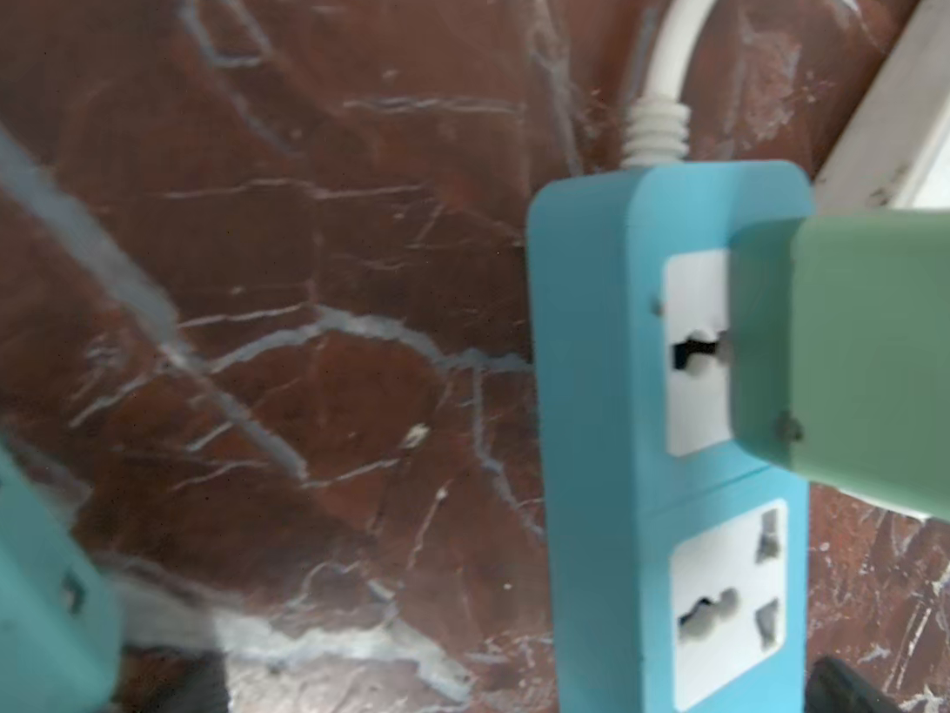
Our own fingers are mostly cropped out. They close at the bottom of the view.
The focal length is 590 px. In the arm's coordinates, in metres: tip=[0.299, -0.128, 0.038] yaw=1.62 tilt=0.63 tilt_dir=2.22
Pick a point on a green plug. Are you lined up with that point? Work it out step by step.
Green plug: at (921, 326)
Where the gripper would land, going straight down: (434, 609)
Gap right in the image: about 0.044 m
Gap up in the image: about 0.056 m
Image right, in the arm's axes = (cos(yaw), sin(yaw)) = (cos(1.62), sin(1.62)) = (-0.049, 0.999)
Image up, in the arm's axes = (-sin(yaw), cos(yaw)) = (-0.999, -0.049)
Move = gap right * image right + gap up * image up = 0.044 * (-0.049, 0.999) + 0.056 * (-0.999, -0.049) = (-0.058, 0.041) m
Target = tip + move = (0.299, -0.128) + (-0.058, 0.041) = (0.241, -0.087) m
Length of the move = sqrt((-0.058)^2 + 0.041^2) = 0.071 m
Lined up (within 0.02 m)? 0.071 >= 0.02, so no
